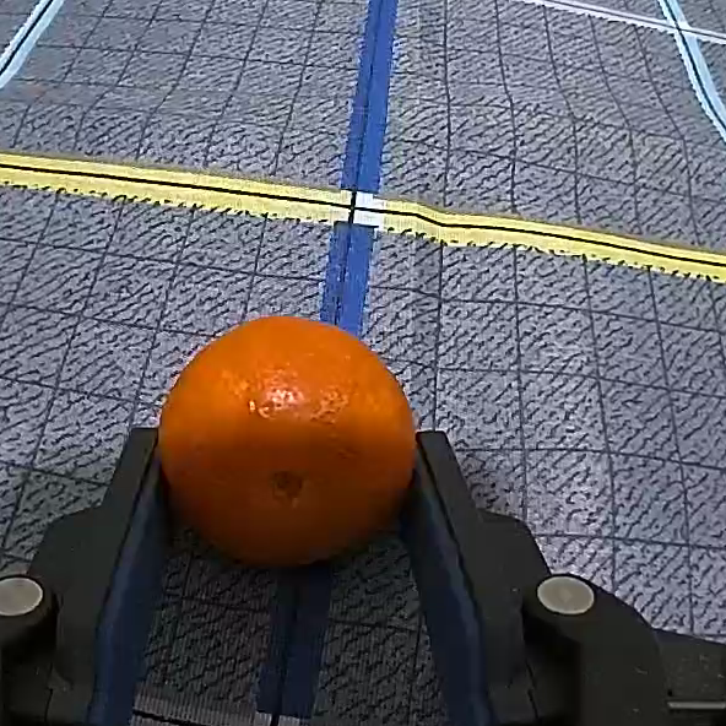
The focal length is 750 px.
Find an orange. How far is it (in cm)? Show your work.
Position in the image: (287, 439)
Endpoints: (158, 442), (416, 442)
Size in pixels = 416 - 158 = 258 px
Physical size ≈ 3.7 cm
Distance = focal length * physical size / size in pixels = 750 * 3.7 / 258 = 10.8 cm
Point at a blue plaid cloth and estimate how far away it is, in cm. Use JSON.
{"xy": [536, 65], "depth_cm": 20.2}
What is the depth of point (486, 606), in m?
0.08
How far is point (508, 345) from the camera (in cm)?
14.2
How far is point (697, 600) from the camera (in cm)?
10.8
